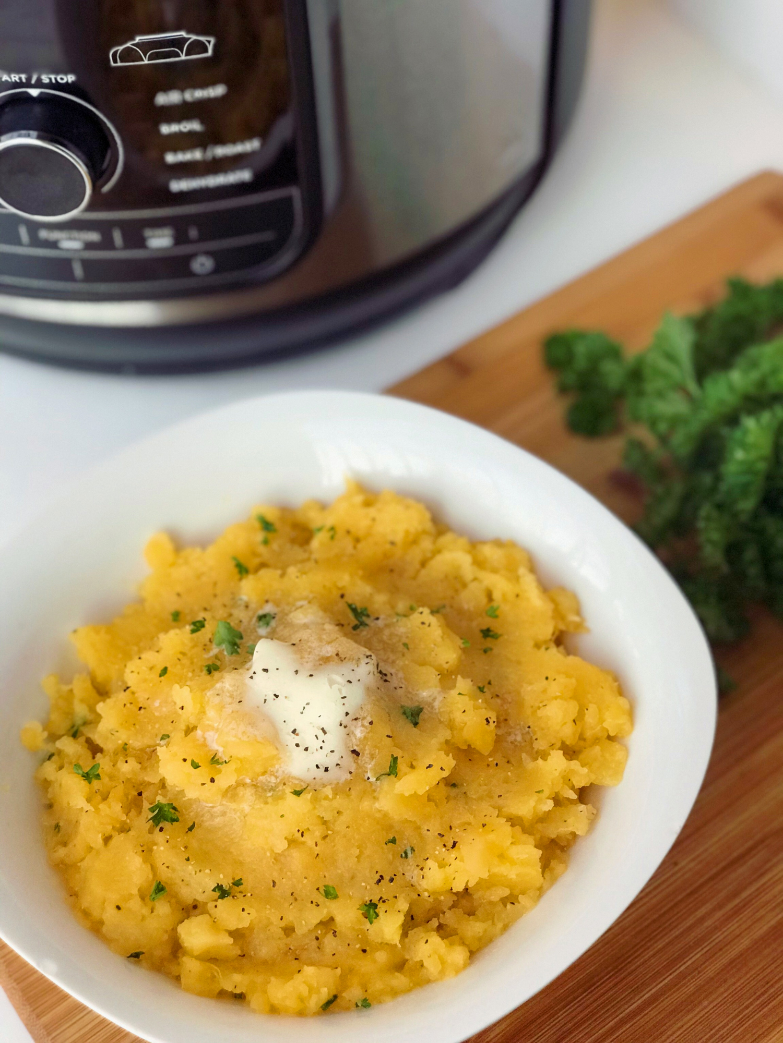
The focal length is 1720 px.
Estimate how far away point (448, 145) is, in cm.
48.3
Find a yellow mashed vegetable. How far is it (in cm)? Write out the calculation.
Pixel: (364, 831)
Opposite edges: (51, 856), (590, 664)
Apparent span = √((590 - 51)² + (856 - 664)²) = 572 px
Actual span ≈ 13.4 cm
Distance = focal length · actual span / apparent span = 1720 · 13.4 / 572 = 40.3 cm
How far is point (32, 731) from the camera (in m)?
0.416
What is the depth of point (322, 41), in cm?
43.3
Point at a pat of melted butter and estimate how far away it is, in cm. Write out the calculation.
Pixel: (309, 706)
Opposite edges: (271, 638), (344, 777)
Apparent span = √((344 - 271)² + (777 - 638)²) = 157 px
Actual span ≈ 3.6 cm
Distance = focal length · actual span / apparent span = 1720 · 3.6 / 157 = 39.4 cm
